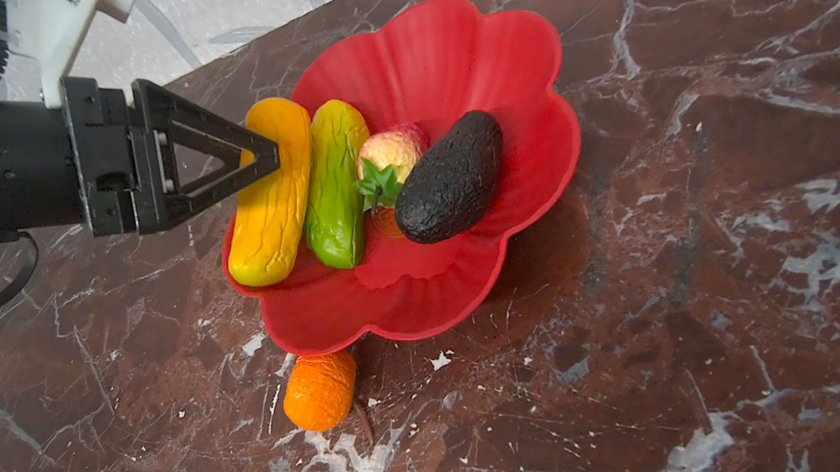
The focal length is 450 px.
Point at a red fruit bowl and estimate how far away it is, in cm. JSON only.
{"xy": [450, 61], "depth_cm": 33.2}
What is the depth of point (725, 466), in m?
0.195
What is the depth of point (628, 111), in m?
0.281
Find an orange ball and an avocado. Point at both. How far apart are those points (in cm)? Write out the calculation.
Orange ball: at (318, 396), depth ~ 25.4 cm
Avocado: at (450, 186), depth ~ 25.7 cm
Offset in the image plane ~ 13.4 cm
Depth offset = 25.7 - 25.4 = 0.3 cm
Distance = sqrt(offset in the image plane**2 + depth offset**2) = sqrt(13.4**2 + 0.3**2) = 13.4 cm
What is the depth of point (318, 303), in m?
0.303
